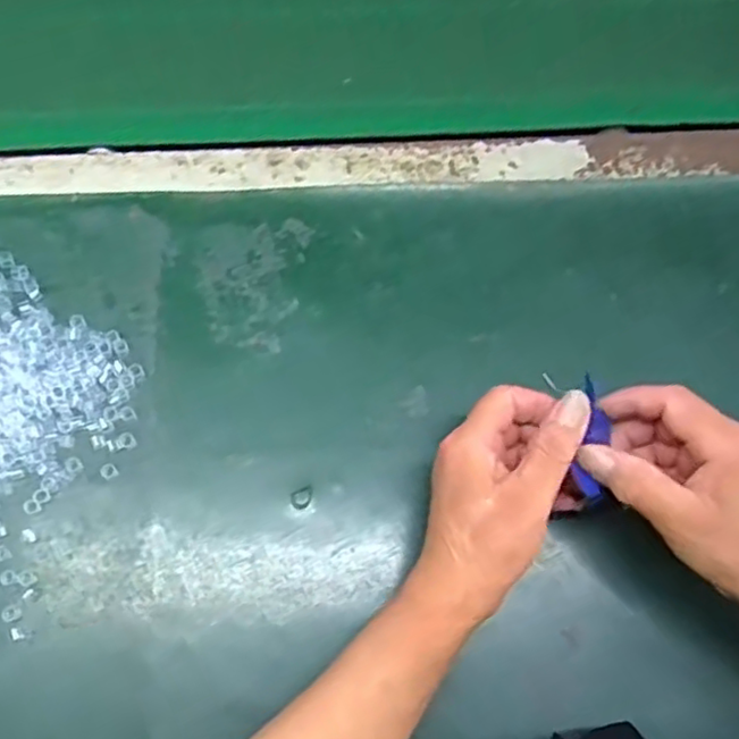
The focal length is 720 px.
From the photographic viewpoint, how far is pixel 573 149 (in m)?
0.527

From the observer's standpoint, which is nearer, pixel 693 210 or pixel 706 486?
pixel 706 486

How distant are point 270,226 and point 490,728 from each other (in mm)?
338

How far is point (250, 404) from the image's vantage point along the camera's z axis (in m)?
0.448

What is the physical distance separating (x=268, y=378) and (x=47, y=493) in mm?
151

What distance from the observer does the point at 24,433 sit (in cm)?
42.3

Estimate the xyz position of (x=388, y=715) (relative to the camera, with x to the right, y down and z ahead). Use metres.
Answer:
(0.009, 0.166, 0.329)

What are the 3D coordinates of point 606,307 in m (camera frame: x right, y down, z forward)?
(0.152, -0.038, 0.485)

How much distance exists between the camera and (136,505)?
42.0 cm

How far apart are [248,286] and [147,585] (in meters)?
0.198

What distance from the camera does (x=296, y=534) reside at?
42.1 centimetres

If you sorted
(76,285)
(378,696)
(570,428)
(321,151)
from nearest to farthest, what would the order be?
(378,696) → (570,428) → (76,285) → (321,151)

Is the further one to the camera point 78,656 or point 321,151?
point 321,151

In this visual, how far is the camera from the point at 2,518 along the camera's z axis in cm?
41.0

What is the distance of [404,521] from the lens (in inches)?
16.84

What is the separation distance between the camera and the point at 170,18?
792 millimetres

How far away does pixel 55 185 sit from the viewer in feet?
1.597

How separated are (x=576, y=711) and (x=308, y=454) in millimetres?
214

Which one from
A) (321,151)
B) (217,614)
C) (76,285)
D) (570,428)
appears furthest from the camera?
(321,151)

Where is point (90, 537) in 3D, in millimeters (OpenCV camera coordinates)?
(-167, 101, 412)

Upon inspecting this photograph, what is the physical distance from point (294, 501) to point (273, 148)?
24.5 cm

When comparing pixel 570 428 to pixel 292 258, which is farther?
pixel 292 258

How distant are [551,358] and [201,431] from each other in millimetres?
227
